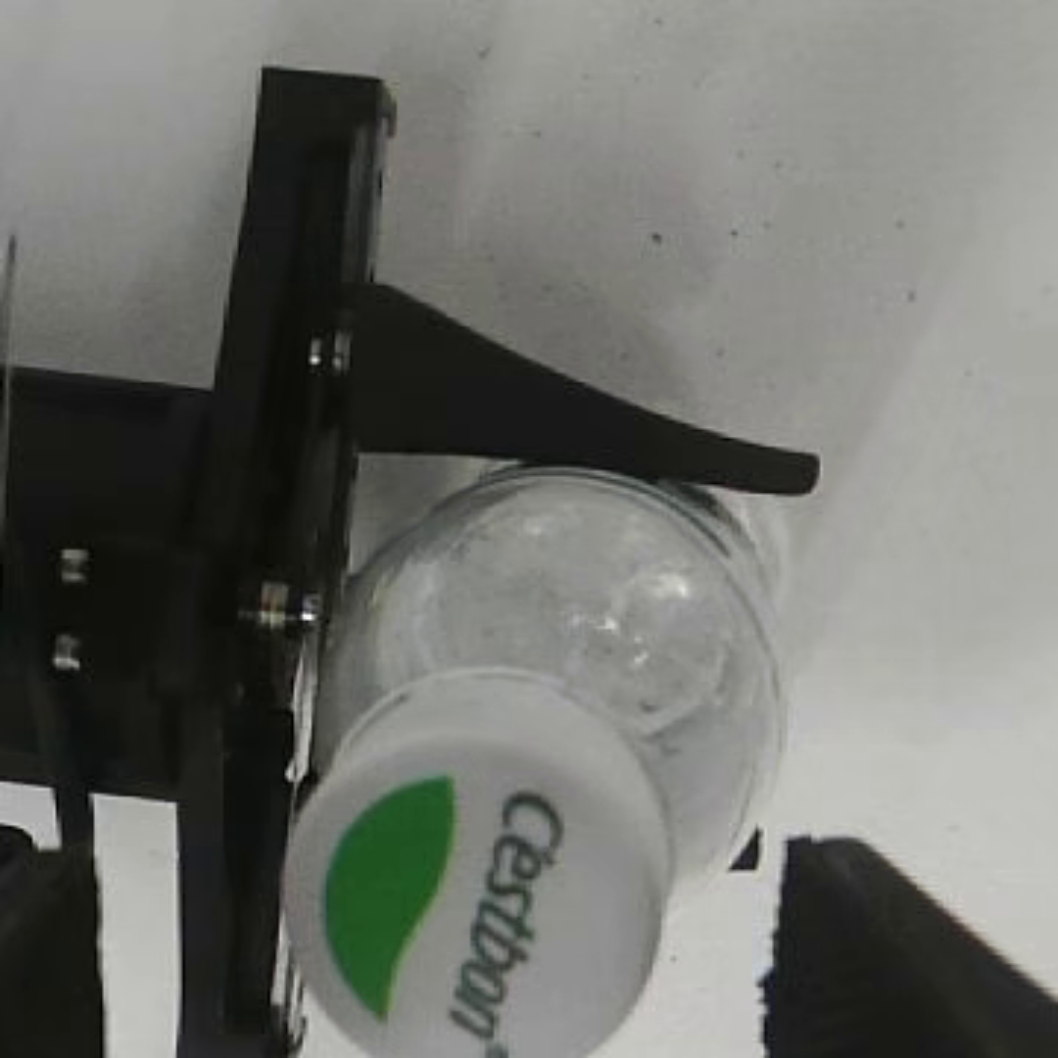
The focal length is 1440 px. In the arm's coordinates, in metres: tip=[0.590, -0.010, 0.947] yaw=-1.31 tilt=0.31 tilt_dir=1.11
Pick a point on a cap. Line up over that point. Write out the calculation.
Cap: at (477, 886)
Going straight down, the gripper lands at: (439, 953)
Offset right in the picture ≈ 0.005 m
Offset up in the picture ≈ 0.009 m
Picture right, in the arm's axes = (cos(yaw), sin(yaw)) = (cos(-1.31), sin(-1.31)) = (0.258, -0.966)
Picture up, in the arm's axes = (-sin(yaw), cos(yaw)) = (0.966, 0.258)
Move = offset right × picture right + offset up × picture up = 0.005 × (0.258, -0.966) + 0.009 × (0.966, 0.258) = (0.010, -0.003) m
Goal = tip + move = (0.590, -0.010) + (0.010, -0.003) = (0.600, -0.013) m
Length of the move = √(0.010² + (-0.003)²) = 0.010 m
Lined up already (within 0.02 m)? 0.010 < 0.02, so yes
